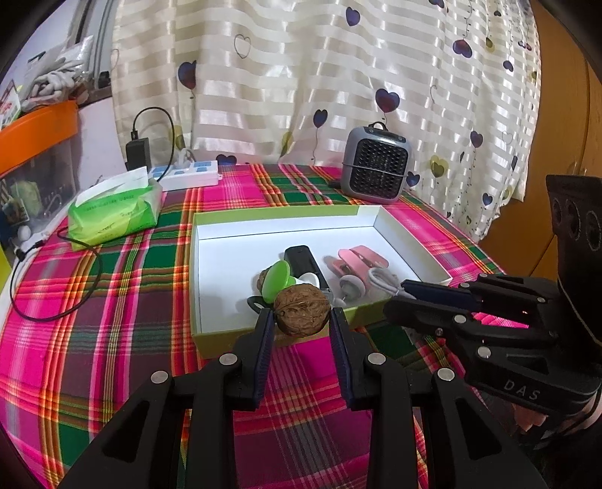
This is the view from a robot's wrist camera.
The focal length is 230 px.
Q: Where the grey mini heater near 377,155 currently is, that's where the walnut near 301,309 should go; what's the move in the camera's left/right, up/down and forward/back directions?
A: right by 12.8 centimetres, then up by 19.5 centimetres, then forward by 23.8 centimetres
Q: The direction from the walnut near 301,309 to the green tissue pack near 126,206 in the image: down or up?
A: up
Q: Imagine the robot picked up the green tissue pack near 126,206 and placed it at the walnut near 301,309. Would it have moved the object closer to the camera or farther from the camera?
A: closer
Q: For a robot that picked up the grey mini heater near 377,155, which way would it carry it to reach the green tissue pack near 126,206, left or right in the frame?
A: left
